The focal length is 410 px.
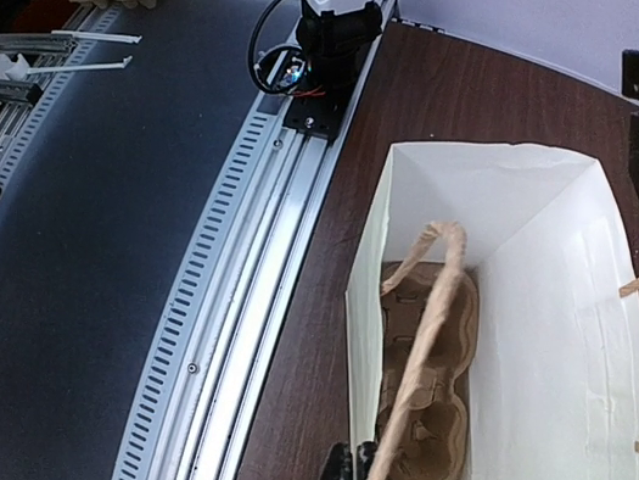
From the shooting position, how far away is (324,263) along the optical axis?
0.437 m

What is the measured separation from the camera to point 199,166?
1.582 ft

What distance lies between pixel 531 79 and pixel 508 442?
0.506 m

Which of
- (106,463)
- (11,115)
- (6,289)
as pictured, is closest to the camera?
(106,463)

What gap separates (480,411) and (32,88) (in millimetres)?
739

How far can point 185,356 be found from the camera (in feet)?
1.329

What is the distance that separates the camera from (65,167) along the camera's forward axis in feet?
1.610

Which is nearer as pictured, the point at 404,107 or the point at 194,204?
the point at 194,204

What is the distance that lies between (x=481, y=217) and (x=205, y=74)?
445 mm

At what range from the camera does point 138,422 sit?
0.381m

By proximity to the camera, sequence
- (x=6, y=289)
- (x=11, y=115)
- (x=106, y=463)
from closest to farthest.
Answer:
(x=106, y=463), (x=6, y=289), (x=11, y=115)

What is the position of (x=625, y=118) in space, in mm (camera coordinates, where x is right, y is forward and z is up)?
(476, 505, 193)

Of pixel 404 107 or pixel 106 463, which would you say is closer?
pixel 106 463

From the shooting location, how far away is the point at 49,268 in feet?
1.447

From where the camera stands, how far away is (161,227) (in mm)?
456

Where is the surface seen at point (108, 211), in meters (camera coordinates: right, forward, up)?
(-0.260, 0.465, 0.035)

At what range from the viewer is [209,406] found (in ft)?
1.271

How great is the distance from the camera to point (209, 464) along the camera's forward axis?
14.41 inches

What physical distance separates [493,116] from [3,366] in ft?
2.347

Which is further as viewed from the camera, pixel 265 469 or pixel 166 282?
pixel 166 282

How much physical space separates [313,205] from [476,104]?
26.6cm

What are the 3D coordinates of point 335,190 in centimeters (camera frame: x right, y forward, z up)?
(1.8, 46.7, 5.6)

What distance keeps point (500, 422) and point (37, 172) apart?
0.629 metres
